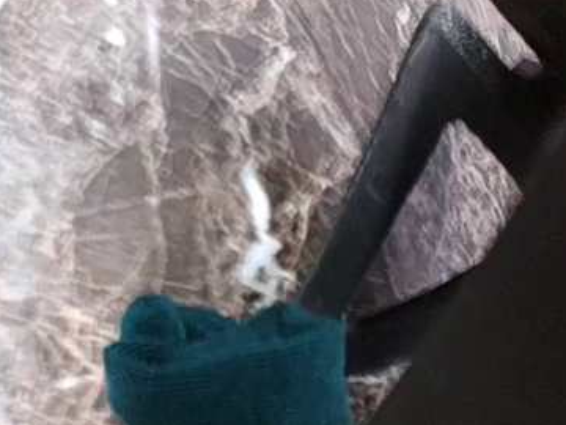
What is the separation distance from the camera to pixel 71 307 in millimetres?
79

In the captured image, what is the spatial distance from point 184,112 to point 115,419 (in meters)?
0.052

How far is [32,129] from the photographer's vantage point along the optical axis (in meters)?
0.074

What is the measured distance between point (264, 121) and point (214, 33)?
1.7 cm

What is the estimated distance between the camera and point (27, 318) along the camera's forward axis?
2.99 inches

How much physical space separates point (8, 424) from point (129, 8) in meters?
0.070

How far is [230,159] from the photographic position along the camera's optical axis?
8.8 cm

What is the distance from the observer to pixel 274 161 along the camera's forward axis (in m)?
0.092

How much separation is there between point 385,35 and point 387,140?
0.031 meters

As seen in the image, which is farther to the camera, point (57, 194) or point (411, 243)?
point (411, 243)

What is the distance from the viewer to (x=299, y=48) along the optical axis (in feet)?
0.301

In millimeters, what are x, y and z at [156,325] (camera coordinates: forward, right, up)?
(76, -18, -16)

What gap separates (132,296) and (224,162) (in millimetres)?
26

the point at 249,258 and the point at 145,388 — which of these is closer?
the point at 145,388

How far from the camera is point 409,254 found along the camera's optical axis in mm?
107

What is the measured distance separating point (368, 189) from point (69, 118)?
47mm

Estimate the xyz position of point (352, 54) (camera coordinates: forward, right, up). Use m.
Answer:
(0.096, 0.013, 0.029)

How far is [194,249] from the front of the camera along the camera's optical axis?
8.7 centimetres

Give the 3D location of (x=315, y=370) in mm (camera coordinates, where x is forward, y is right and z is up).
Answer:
(68, 4, -21)

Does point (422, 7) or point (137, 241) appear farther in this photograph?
point (422, 7)

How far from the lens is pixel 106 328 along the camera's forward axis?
81 millimetres
